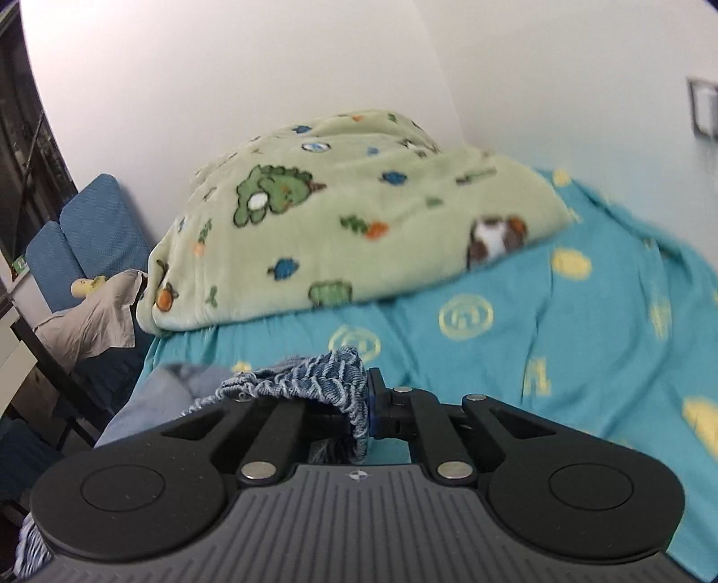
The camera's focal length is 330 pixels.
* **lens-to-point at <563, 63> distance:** 434 millimeters
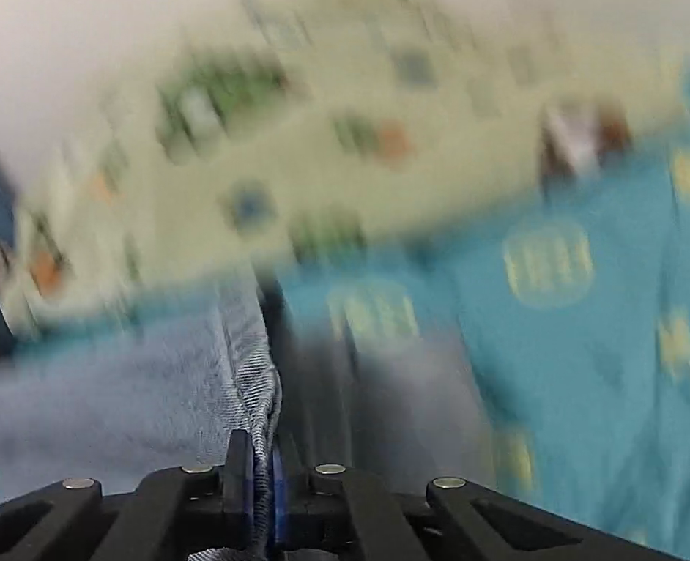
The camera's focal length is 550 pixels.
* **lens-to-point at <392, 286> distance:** 463 millimeters
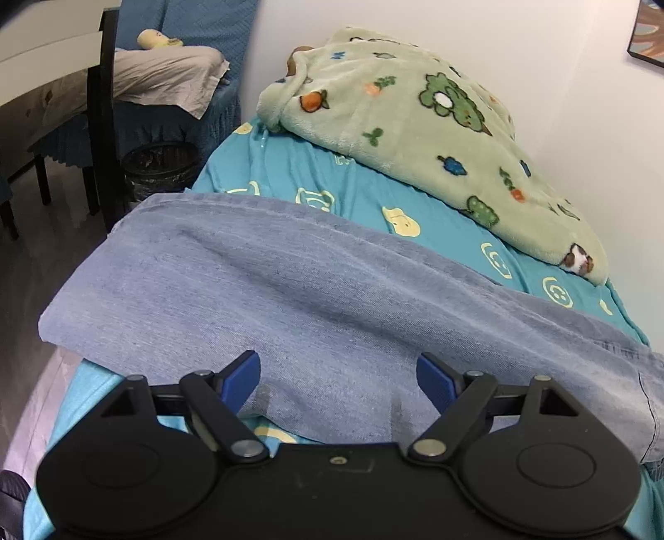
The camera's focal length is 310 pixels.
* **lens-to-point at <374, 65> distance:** 542 millimeters
